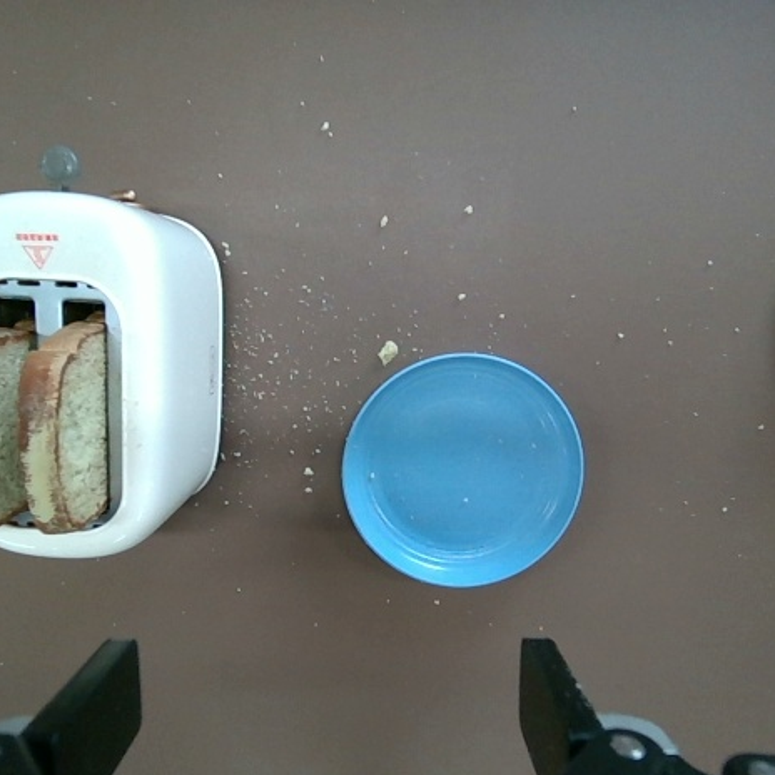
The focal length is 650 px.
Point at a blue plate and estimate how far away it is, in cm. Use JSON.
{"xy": [461, 463], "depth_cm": 54.7}
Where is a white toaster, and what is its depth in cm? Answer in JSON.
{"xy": [45, 258], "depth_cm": 36.5}
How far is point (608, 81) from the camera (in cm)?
50.2
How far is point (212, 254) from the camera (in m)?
0.50
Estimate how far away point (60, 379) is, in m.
0.32
